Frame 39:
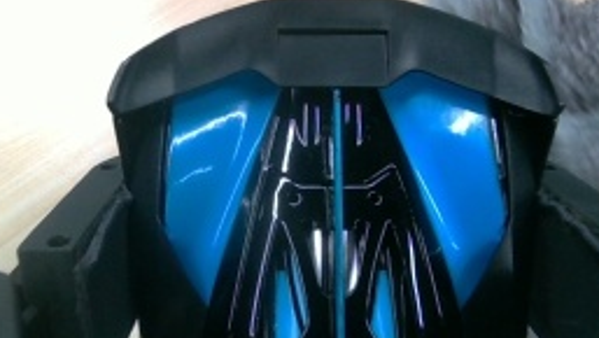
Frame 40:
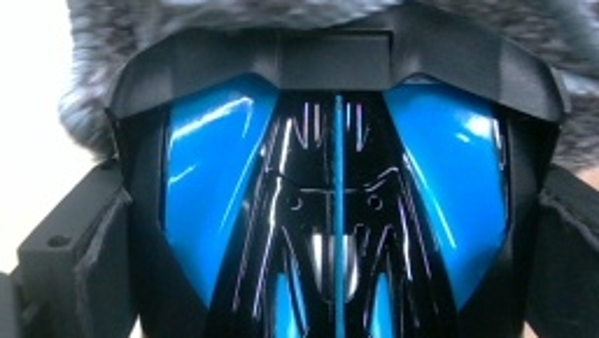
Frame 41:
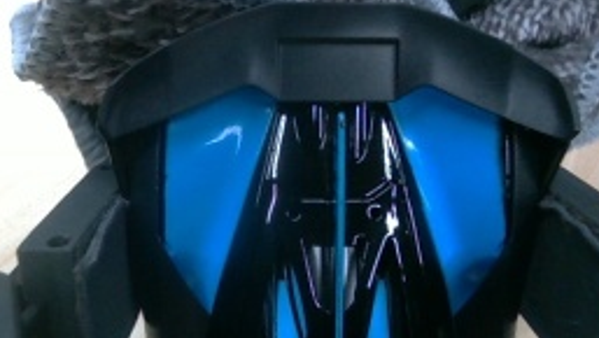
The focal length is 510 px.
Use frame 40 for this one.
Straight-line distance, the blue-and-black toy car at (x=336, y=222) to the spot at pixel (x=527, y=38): 4.4 cm.
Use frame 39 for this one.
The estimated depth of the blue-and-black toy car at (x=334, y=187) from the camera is 7.2 cm.
